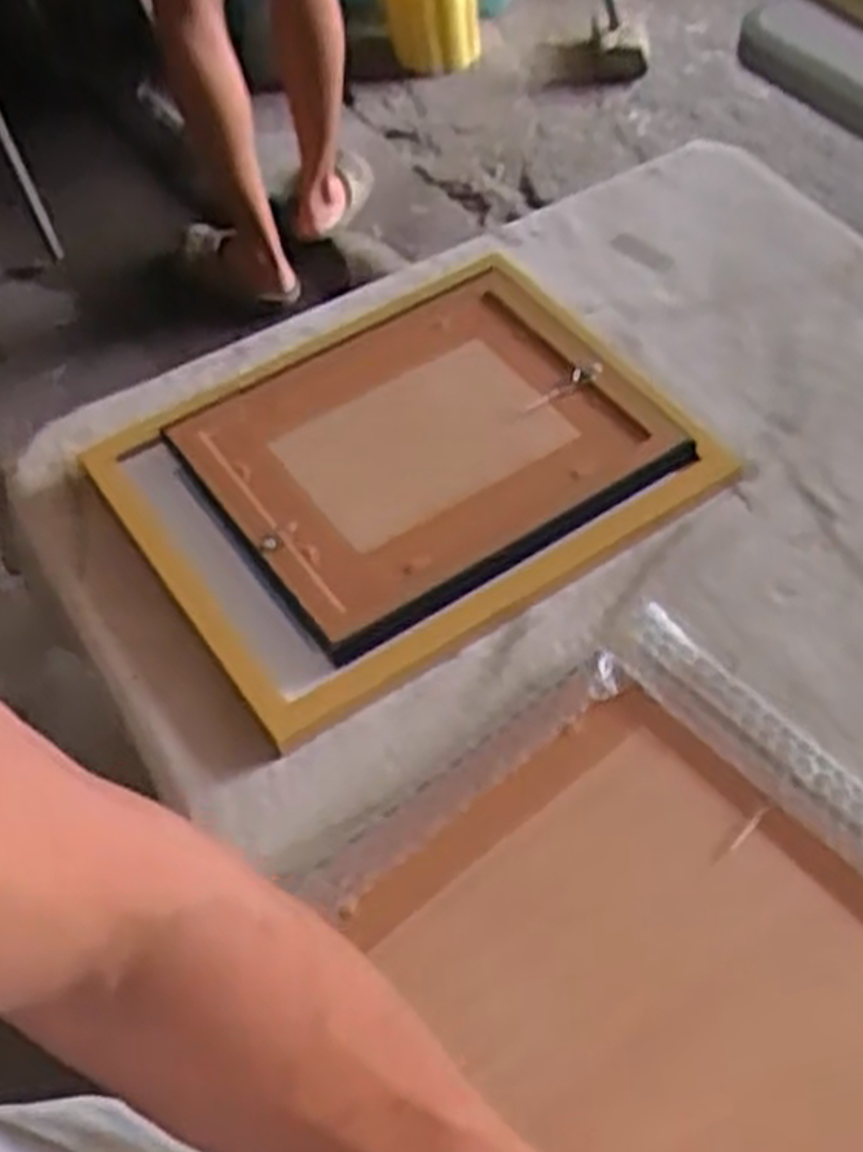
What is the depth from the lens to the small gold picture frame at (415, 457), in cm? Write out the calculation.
Opposite edges: (176, 607), (607, 348)
True size across the view ≈ 30.9 cm
Size in the image = √((607 − 176)² + (607 − 348)²) = 503 px
Focal length ≈ 1210 px
Distance from the camera = focal length × true size / size in the image = 1210 × 30.9 / 503 = 74.3 cm
